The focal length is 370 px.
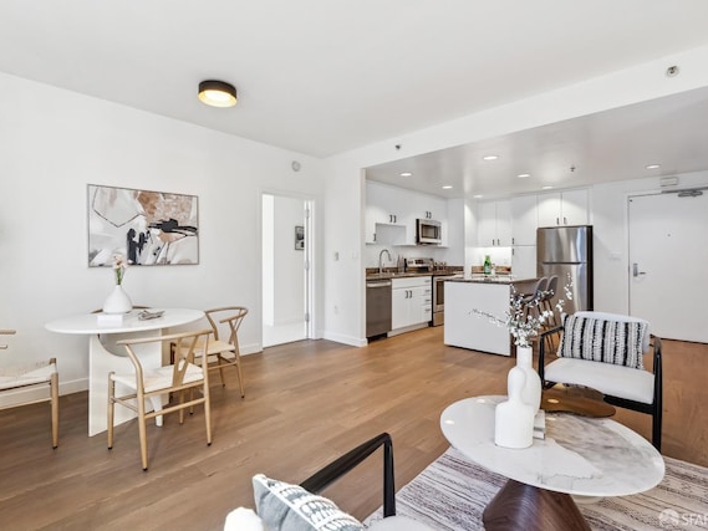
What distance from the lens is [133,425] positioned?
8.63 feet

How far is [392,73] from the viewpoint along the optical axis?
9.57ft

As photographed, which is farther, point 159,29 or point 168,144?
point 168,144

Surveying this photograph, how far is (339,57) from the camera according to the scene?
268cm

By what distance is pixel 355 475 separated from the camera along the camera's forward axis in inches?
79.9

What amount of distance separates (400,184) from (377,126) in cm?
223

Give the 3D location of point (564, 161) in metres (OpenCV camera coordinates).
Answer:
(2.60, -1.29, 4.64)

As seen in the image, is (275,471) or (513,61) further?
(513,61)

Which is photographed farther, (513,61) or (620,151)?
(620,151)

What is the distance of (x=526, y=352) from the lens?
1.65 m

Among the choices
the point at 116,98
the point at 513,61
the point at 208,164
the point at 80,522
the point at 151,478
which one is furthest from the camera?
the point at 208,164

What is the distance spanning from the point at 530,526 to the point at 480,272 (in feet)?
22.2

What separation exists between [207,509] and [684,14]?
3.80 m

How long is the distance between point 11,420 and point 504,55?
445 centimetres

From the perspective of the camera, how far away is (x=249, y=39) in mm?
2443

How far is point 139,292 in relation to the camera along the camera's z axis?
3.58 metres

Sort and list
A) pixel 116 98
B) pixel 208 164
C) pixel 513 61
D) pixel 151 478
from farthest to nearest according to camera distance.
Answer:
pixel 208 164 → pixel 116 98 → pixel 513 61 → pixel 151 478

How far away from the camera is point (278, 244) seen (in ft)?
21.1

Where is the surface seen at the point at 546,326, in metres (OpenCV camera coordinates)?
(2.98, 0.94, 5.80)

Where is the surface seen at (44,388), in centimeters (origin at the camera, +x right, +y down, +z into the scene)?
(-261, 104, 304)

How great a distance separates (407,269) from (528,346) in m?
5.21

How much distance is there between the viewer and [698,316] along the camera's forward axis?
17.3 ft

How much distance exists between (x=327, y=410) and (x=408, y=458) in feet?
2.80
